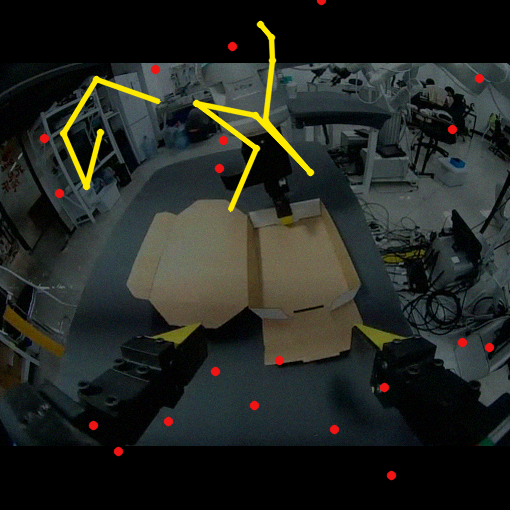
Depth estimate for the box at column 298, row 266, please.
approx. 34.1 centimeters
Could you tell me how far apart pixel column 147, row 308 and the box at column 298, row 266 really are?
approx. 28.0 centimeters
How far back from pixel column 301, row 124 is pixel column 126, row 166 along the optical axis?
approx. 163.4 centimeters
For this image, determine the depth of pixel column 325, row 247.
approx. 35.3 centimeters
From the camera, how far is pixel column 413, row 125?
approx. 271.5 centimeters
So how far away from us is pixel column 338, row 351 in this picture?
approx. 23.5 centimeters
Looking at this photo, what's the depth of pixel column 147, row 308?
approx. 34.3 centimeters
